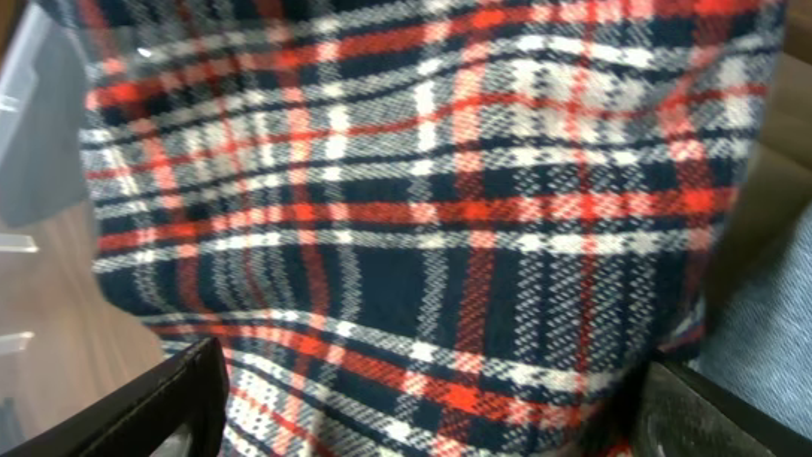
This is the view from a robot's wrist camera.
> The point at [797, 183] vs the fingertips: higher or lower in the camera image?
higher
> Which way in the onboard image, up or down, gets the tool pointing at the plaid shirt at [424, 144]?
up
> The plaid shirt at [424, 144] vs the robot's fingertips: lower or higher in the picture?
higher
